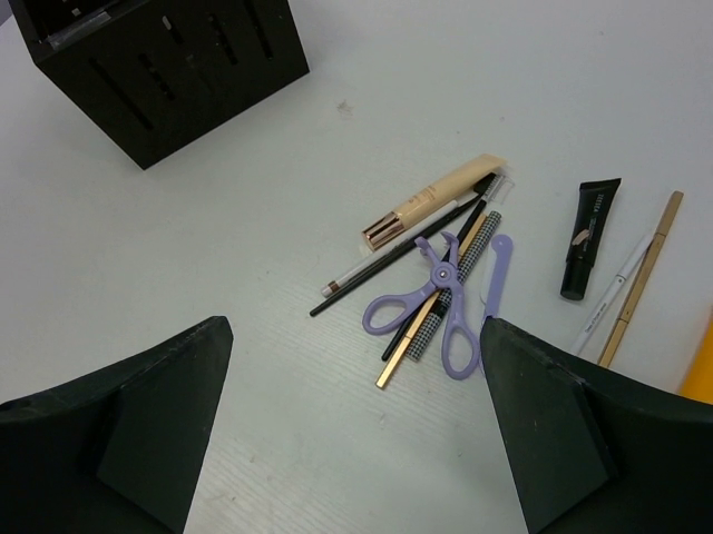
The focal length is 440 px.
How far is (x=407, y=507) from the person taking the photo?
27.1 cm

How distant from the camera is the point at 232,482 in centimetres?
29.3

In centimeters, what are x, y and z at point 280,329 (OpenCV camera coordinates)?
(-5.4, 4.9, 33.0)

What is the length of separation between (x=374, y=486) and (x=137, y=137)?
1.118 feet

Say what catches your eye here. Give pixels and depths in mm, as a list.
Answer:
- checked pencil (478, 238): 327 mm
- table (224, 223): 376 mm
- beige tube (440, 199): 339 mm
- white pencil (615, 287): 300 mm
- small black tube (587, 236): 305 mm
- tan pencil (645, 273): 300 mm

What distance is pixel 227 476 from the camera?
0.968 ft

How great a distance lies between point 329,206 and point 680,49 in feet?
1.081

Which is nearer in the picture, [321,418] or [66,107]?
[321,418]

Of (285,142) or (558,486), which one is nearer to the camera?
(558,486)

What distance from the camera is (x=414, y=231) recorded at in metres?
0.340

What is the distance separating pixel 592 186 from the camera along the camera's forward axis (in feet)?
1.059

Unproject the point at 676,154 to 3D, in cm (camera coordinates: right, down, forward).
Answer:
(25.0, -8.6, 33.5)

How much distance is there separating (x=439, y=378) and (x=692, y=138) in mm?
274

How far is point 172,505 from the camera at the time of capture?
10.4cm

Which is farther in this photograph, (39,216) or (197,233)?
(39,216)

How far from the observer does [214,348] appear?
134mm

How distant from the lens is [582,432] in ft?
0.262

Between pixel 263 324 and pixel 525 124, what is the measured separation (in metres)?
0.271
